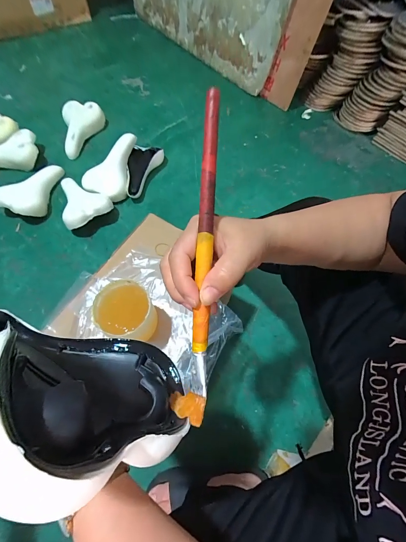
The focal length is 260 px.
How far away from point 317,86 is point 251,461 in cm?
142.7

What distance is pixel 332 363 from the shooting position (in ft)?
1.343

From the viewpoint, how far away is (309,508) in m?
0.302

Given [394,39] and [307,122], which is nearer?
[394,39]

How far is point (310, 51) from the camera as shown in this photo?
3.799 feet

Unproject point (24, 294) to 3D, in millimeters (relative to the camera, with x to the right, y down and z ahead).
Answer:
(-523, 70, 769)

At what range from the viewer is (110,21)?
1361 mm

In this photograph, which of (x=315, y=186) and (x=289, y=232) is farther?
(x=315, y=186)

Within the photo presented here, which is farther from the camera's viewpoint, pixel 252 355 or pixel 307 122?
pixel 307 122

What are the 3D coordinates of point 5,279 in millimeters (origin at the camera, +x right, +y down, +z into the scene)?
(-587, 24, 780)

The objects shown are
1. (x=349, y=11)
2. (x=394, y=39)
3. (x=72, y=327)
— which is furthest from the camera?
(x=349, y=11)

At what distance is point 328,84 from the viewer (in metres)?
1.154

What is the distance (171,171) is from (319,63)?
90.0 cm

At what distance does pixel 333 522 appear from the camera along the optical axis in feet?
0.961

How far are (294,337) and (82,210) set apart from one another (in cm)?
74.6

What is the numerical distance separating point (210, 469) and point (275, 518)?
1.189 ft

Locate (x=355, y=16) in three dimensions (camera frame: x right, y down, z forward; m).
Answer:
(0.627, -1.044, 1.075)

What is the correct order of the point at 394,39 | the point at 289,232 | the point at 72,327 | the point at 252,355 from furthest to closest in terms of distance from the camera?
the point at 394,39
the point at 252,355
the point at 72,327
the point at 289,232

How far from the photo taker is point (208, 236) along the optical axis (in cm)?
22.1

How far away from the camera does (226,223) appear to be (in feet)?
0.797

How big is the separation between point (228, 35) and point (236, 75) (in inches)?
6.18

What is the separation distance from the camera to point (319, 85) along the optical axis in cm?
115.6

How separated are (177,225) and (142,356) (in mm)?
749
